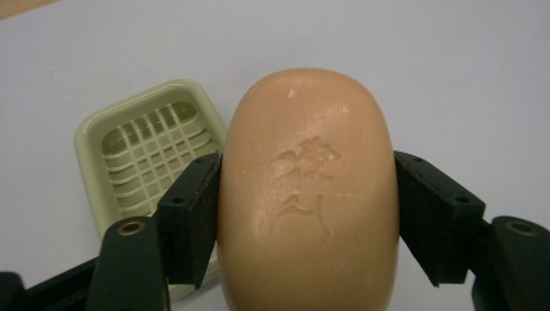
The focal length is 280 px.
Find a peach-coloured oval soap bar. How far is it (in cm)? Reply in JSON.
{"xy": [308, 217], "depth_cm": 7.2}
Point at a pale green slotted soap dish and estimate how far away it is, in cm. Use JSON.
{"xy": [140, 139], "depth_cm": 18.6}
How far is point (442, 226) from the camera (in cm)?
6.8
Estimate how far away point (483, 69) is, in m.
0.228
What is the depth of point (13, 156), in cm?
19.9
